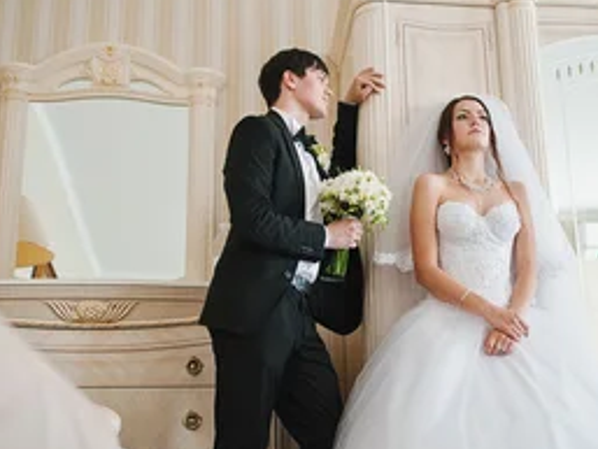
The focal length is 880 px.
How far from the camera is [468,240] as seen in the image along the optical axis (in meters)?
2.79

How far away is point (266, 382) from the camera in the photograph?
8.40 feet

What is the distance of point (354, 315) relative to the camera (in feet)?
9.81

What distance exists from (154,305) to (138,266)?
0.81m

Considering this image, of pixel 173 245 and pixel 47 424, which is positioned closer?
pixel 47 424

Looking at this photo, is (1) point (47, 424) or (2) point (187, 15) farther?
(2) point (187, 15)

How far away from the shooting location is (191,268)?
156 inches

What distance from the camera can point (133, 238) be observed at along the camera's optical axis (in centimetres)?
400

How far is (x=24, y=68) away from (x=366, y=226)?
2.12 meters

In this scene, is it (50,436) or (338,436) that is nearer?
(50,436)

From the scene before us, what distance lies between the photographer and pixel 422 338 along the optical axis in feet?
8.43

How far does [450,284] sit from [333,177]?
60cm

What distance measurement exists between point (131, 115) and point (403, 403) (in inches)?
94.5

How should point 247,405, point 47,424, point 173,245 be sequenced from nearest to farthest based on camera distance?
point 47,424, point 247,405, point 173,245

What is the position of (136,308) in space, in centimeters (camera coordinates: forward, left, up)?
(315, 57, -30)

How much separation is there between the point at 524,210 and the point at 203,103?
73.2 inches

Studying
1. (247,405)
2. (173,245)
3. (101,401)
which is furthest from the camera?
(173,245)

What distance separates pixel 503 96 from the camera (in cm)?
319

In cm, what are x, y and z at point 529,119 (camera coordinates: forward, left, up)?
(313, -83, 38)

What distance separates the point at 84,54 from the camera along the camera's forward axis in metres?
4.30

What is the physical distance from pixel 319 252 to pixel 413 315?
1.16 feet

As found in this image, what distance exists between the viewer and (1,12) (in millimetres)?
4376

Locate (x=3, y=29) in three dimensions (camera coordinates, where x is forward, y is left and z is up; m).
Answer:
(4.35, 1.41, 0.94)
